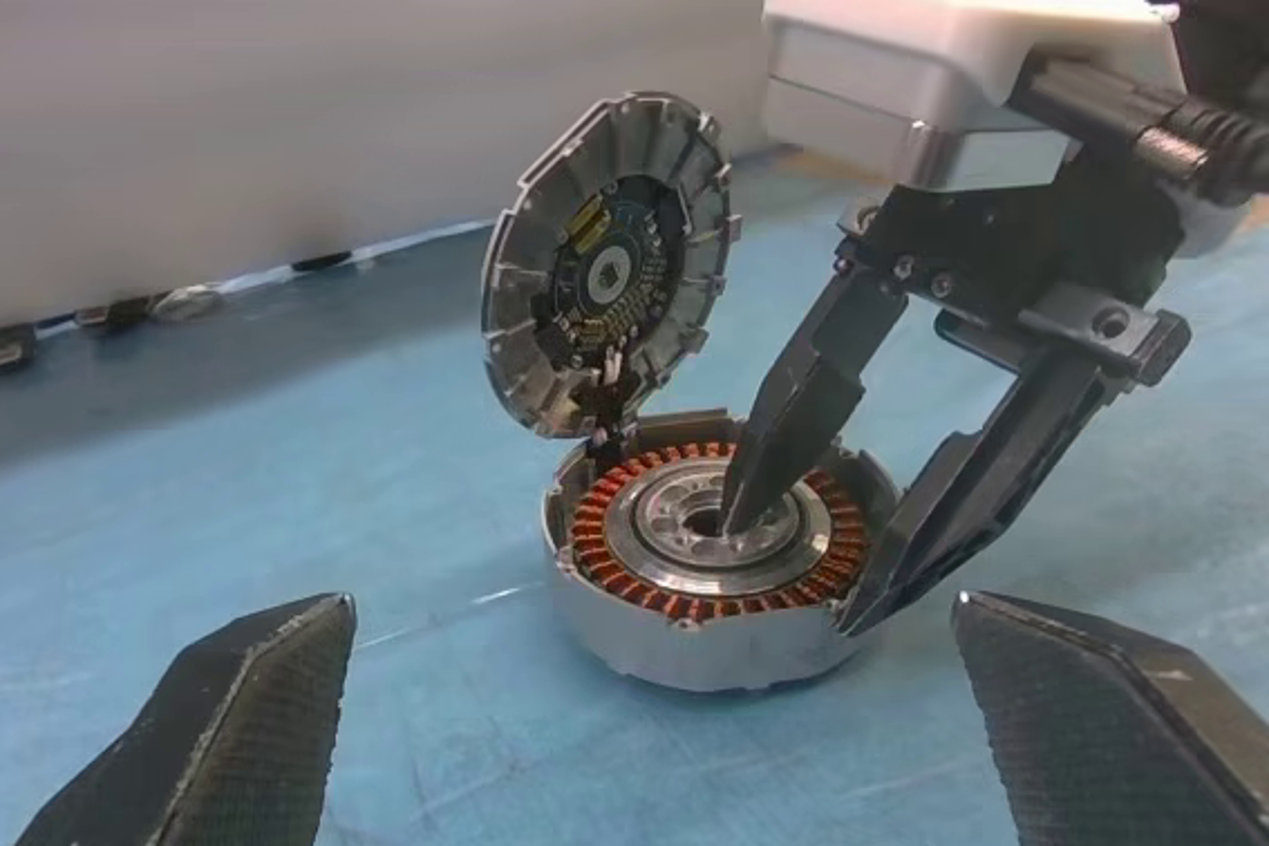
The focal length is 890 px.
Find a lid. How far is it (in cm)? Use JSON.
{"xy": [605, 262], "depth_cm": 21.7}
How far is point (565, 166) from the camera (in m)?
0.191
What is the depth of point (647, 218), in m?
0.216
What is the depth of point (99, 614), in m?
0.309
